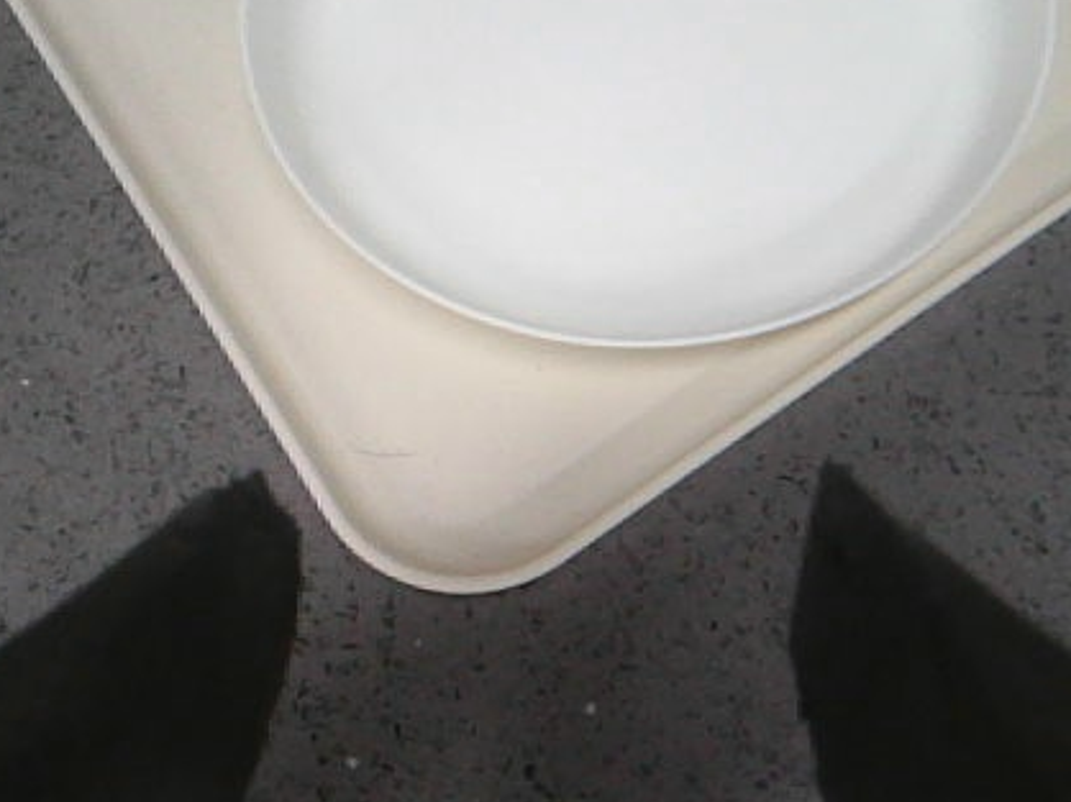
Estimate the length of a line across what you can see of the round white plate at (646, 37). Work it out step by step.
Physical span ~ 18.2 cm
Edges: (244, 40), (1049, 40)
Apparent span = 1049 - 244 = 805 px
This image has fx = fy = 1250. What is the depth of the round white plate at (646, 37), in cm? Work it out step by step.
Depth = focal length * physical span / apparent span = 1250 * 18.2 / 805 = 28.3 cm
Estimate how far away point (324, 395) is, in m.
0.271
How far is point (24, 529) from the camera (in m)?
0.264
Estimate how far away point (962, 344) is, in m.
0.267
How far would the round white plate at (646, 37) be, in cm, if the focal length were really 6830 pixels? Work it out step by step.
Depth = focal length * physical span / apparent span = 6830 * 18.2 / 805 = 154.4 cm
